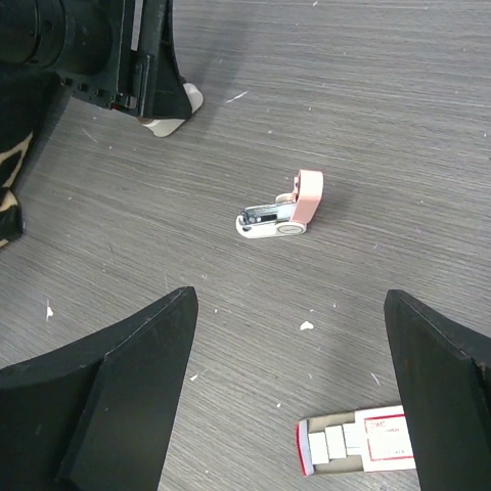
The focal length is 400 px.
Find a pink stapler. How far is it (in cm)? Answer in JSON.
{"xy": [287, 217], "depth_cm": 32.4}
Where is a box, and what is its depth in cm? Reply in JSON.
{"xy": [367, 440], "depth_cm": 26.5}
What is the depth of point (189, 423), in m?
0.325
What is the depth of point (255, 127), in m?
0.386
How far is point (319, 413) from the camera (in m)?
0.293
